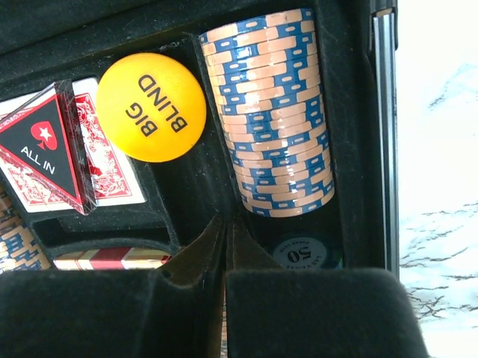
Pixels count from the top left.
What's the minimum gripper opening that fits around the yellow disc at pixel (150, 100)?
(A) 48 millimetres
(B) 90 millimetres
A

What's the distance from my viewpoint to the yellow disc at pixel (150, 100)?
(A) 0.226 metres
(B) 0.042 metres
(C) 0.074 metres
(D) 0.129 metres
D

